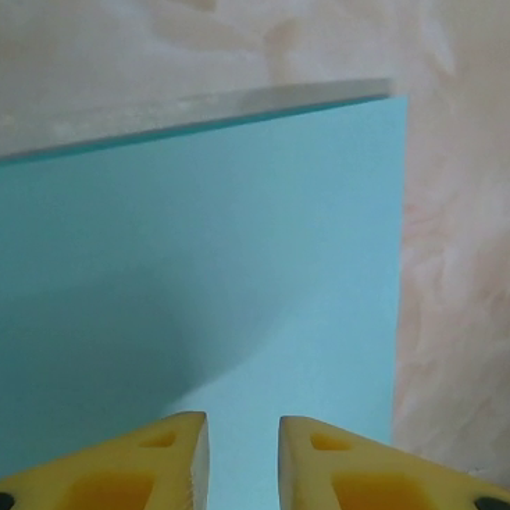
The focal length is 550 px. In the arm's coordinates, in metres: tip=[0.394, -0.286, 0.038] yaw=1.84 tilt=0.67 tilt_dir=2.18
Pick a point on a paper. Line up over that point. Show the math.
Paper: pixel (120, 286)
Where the gripper would land: (183, 394)
Error right in the picture ≈ -0.013 m
Error up in the picture ≈ 0.025 m
Picture right, in the arm's axes = (cos(yaw), sin(yaw)) = (cos(1.84), sin(1.84)) = (-0.266, 0.964)
Picture up, in the arm's axes = (-sin(yaw), cos(yaw)) = (-0.964, -0.266)
Move = error right · picture right + error up · picture up = -0.013 · (-0.266, 0.964) + 0.025 · (-0.964, -0.266) = (-0.021, -0.019) m
Goal = tip + move = (0.394, -0.286) + (-0.021, -0.019) = (0.373, -0.305) m
Length of the move = √((-0.021)² + (-0.019)²) = 0.028 m
Lined up before moving (within 0.02 m)? 0.028 ≥ 0.02, so no
